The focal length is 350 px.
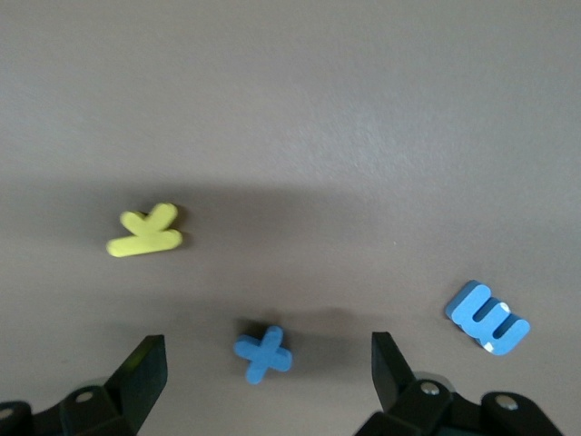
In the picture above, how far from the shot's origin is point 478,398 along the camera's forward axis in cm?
18.3

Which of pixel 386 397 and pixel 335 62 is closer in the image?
pixel 386 397

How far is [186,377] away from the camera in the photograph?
0.594ft

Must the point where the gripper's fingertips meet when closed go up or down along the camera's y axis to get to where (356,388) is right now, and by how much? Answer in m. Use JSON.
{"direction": "down", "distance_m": 0.028}

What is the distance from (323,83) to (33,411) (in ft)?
0.735

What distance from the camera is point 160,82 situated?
6.57 inches

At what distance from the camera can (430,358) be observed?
0.181 metres

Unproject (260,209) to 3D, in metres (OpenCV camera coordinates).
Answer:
(-0.015, -0.005, 0.173)

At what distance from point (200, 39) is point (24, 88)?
0.287ft

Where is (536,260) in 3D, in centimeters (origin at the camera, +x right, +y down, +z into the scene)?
(12.3, 2.1, 17.5)

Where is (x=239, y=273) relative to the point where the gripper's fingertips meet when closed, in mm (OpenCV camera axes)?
(-16, -33, 12)

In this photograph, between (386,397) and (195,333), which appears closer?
(386,397)

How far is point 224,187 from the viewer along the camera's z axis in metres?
0.172

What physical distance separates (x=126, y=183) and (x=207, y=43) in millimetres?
78

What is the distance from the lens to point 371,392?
0.182 metres

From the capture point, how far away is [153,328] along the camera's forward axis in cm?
17.9

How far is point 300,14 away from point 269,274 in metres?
0.125

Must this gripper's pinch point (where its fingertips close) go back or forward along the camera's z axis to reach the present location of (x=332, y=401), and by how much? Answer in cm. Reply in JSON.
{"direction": "forward", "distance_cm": 1.9}

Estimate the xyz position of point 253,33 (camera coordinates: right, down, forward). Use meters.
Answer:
(-0.018, -0.088, 0.165)

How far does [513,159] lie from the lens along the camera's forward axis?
0.559ft

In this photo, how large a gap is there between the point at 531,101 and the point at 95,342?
248 mm

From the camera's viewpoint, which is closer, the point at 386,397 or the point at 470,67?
the point at 386,397

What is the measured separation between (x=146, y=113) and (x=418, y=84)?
0.131 meters

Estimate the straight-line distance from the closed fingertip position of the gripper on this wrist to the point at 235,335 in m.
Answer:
0.024

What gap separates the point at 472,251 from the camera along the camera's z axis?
17.5cm
